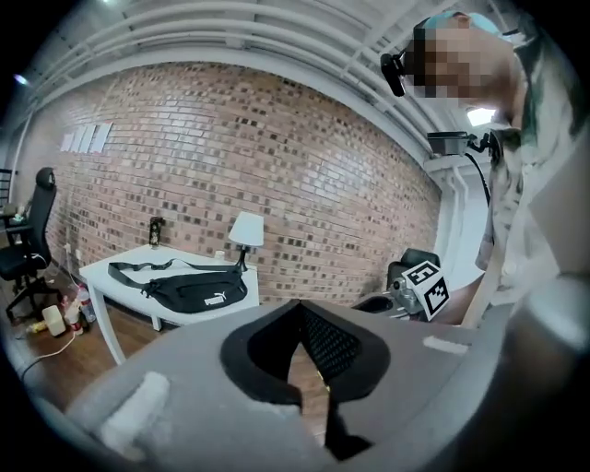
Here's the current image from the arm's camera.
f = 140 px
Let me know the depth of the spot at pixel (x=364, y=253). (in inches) ~50.6 in
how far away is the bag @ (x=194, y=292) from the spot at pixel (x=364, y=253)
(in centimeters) ~135.1 cm
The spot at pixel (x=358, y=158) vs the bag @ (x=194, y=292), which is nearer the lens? The bag @ (x=194, y=292)
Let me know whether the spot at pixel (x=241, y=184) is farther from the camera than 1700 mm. No
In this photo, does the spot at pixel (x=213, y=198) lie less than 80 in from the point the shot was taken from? Yes
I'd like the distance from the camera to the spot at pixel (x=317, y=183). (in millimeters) ~1057 mm
